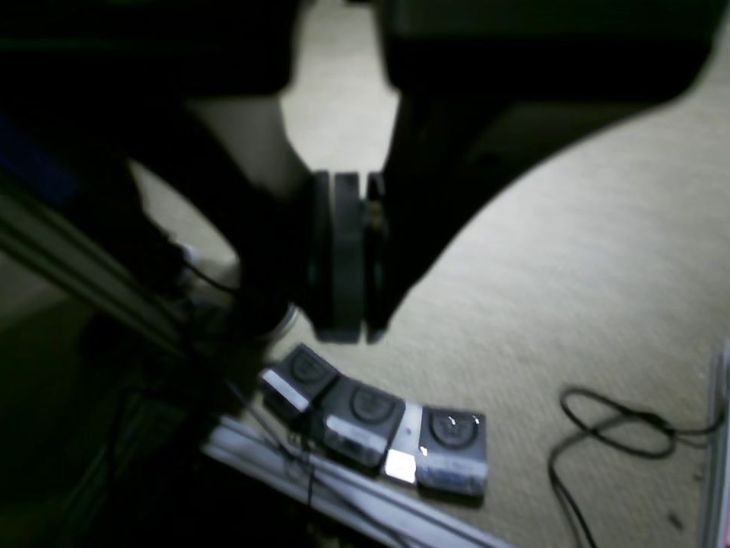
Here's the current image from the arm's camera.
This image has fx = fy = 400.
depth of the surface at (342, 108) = 108.8cm
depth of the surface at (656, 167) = 83.6cm
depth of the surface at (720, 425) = 55.8cm
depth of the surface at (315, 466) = 57.6cm
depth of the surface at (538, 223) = 80.5cm
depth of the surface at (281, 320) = 76.3cm
